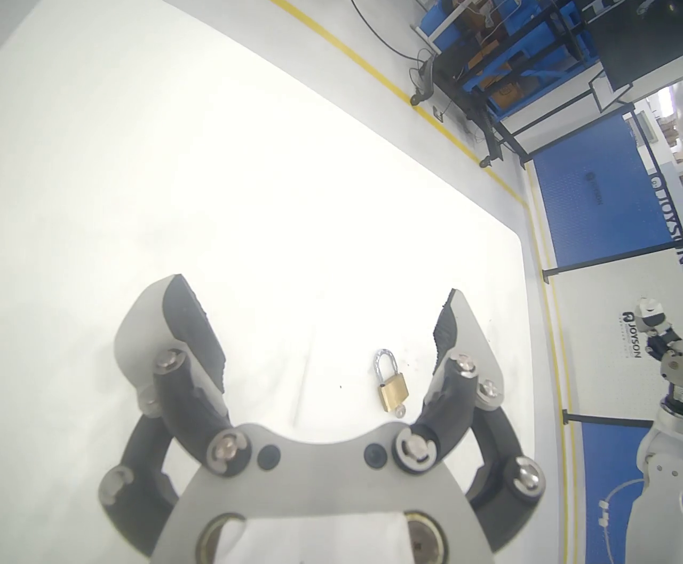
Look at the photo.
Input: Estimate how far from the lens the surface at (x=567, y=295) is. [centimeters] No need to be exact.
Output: 250 centimeters
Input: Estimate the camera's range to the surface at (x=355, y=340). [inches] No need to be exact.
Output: 13 inches
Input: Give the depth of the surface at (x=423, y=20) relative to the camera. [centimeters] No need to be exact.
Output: 222 centimeters
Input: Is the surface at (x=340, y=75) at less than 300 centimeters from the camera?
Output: Yes
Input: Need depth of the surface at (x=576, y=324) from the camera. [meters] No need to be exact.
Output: 2.40 meters
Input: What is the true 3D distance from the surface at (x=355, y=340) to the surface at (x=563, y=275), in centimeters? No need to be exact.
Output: 328 centimeters
